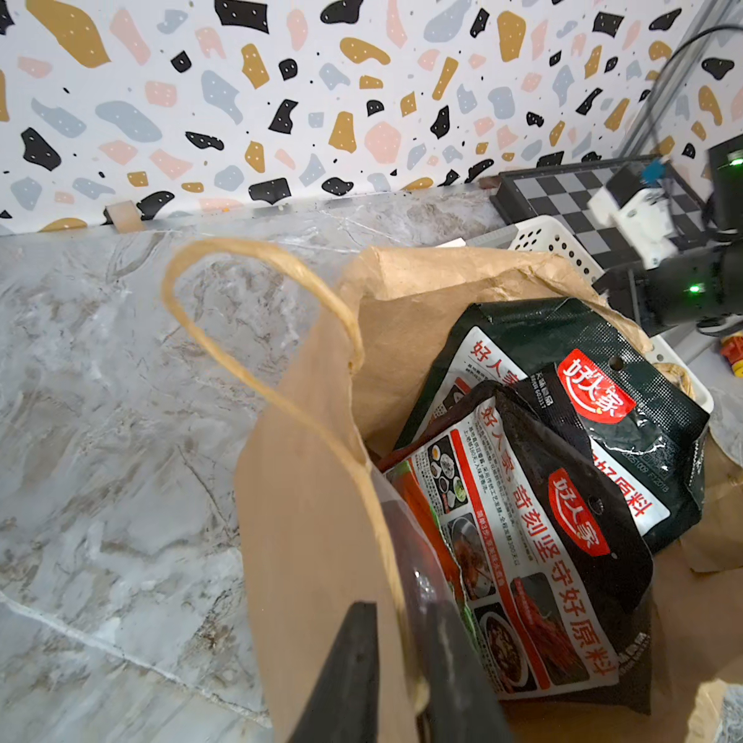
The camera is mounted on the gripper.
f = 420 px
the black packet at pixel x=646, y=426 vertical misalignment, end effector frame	4 centimetres down
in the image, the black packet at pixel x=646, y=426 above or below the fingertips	above
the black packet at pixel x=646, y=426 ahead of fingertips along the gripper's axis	15 centimetres
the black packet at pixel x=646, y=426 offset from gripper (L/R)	14 centimetres to the right
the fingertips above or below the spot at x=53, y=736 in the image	above
